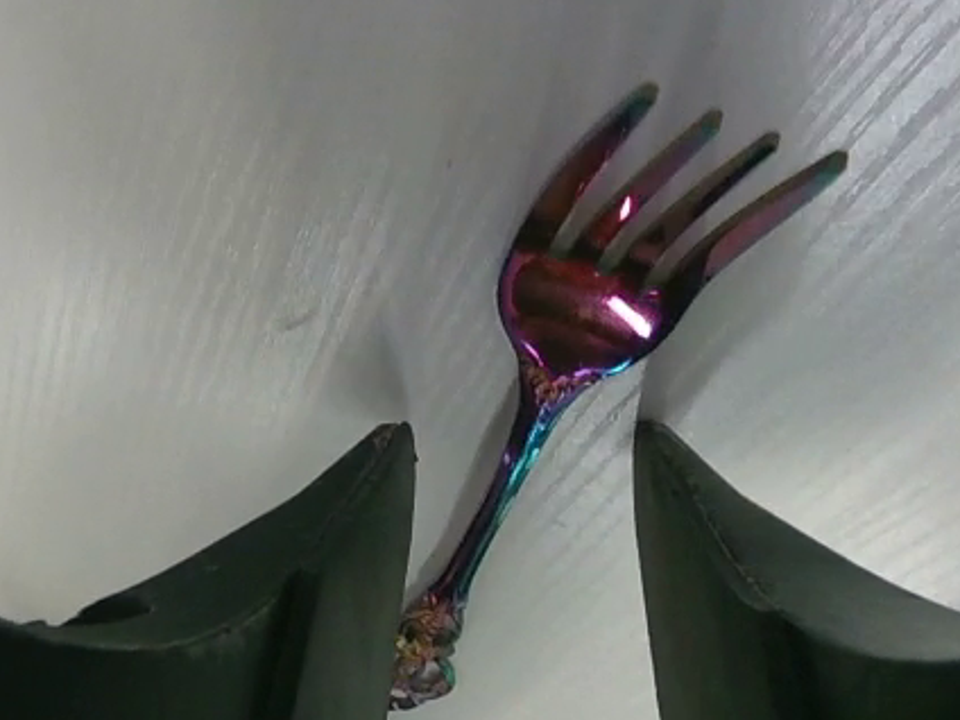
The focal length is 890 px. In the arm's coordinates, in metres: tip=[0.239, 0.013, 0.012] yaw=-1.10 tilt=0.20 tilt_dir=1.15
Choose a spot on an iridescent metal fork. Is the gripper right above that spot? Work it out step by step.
Iridescent metal fork: at (589, 306)
Spot straight below the gripper: (519, 445)
Gap right in the picture: about 0.010 m
Gap up in the picture: about 0.033 m
Picture right, in the arm's axes = (cos(yaw), sin(yaw)) = (cos(-1.10), sin(-1.10)) = (0.454, -0.891)
Picture up, in the arm's axes = (-sin(yaw), cos(yaw)) = (0.891, 0.454)
Move = gap right * picture right + gap up * picture up = 0.010 * (0.454, -0.891) + 0.033 * (0.891, 0.454) = (0.034, 0.006) m
Goal = tip + move = (0.239, 0.013) + (0.034, 0.006) = (0.273, 0.019) m
Length of the move = sqrt(0.034^2 + 0.006^2) = 0.035 m
Lined up (within 0.02 m)? 0.035 >= 0.02, so no
